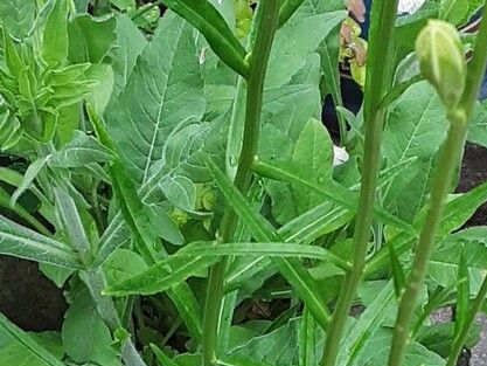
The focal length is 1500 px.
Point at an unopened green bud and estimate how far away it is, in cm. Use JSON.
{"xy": [443, 61], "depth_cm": 52.3}
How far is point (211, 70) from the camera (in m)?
1.050
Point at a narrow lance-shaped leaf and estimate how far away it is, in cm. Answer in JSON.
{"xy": [207, 257], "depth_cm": 73.5}
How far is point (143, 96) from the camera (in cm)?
92.1
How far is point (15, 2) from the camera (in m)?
0.906
